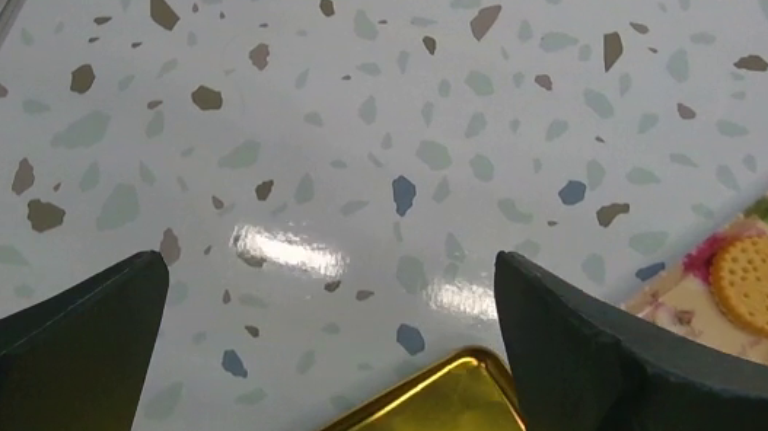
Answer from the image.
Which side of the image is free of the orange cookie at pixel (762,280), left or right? left
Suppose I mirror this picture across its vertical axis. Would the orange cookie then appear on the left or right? left
